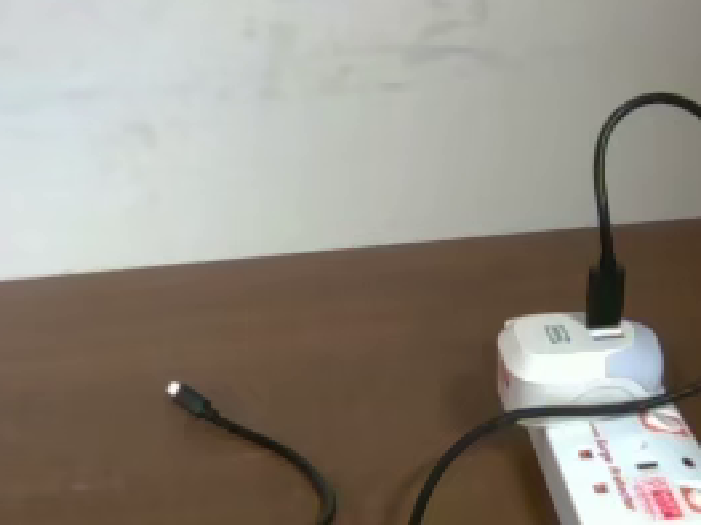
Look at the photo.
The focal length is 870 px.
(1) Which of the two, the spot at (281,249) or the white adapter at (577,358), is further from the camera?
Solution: the spot at (281,249)
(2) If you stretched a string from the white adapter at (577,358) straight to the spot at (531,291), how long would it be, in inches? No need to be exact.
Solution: ~7 inches
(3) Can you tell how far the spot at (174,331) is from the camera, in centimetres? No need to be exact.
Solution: ~53 centimetres
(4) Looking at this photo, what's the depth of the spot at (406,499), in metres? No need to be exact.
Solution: ~0.37 metres
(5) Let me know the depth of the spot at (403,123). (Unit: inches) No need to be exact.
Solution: ~23 inches
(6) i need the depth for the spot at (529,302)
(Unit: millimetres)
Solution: ~533 millimetres
